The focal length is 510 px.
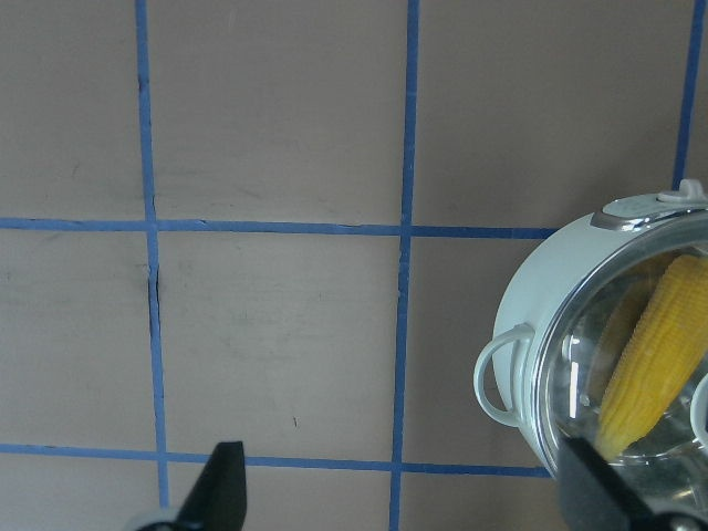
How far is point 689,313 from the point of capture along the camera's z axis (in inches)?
14.94

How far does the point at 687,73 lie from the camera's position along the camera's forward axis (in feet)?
1.43

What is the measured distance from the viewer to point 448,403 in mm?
497

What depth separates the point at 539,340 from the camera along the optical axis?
0.35m

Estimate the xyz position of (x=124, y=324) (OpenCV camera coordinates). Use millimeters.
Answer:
(-229, 59, 499)

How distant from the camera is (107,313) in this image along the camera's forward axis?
49.8 cm

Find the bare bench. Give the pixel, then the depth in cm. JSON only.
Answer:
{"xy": [277, 110], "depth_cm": 45.8}

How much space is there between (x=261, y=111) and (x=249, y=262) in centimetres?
13.9

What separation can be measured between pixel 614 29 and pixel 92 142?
473mm

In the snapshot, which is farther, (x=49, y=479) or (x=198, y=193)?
(x=49, y=479)

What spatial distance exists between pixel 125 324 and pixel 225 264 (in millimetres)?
118

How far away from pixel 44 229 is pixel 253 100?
0.777ft

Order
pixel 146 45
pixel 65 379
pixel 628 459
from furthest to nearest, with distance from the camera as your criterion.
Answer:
pixel 65 379, pixel 146 45, pixel 628 459

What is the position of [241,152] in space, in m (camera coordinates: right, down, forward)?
(-0.107, -0.102, 0.466)

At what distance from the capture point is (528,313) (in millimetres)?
377

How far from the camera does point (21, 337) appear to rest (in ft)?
1.66

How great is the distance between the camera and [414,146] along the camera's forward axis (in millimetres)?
458

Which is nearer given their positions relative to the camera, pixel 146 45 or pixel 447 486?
pixel 146 45
